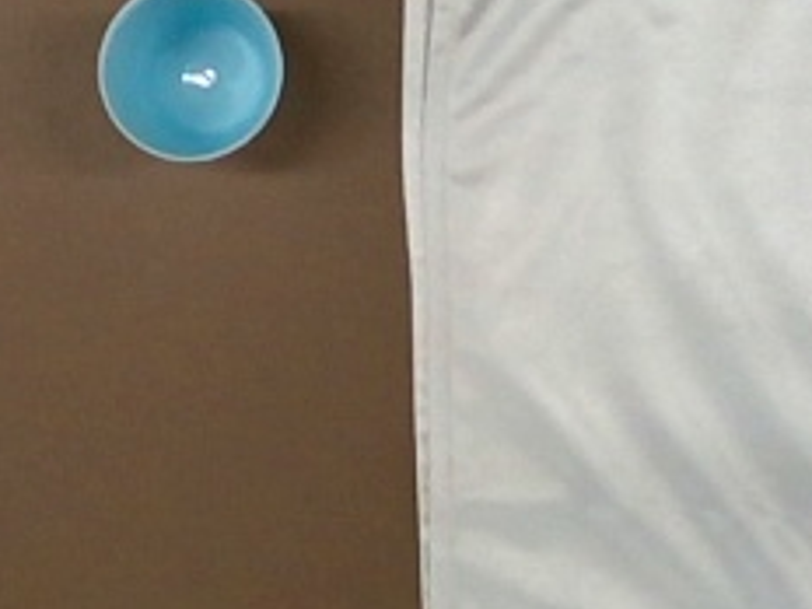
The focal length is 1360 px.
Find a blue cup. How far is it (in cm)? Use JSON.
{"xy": [190, 50], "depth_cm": 60.8}
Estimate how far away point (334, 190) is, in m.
0.644
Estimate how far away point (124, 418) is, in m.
0.653
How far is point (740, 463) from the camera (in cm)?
63.4
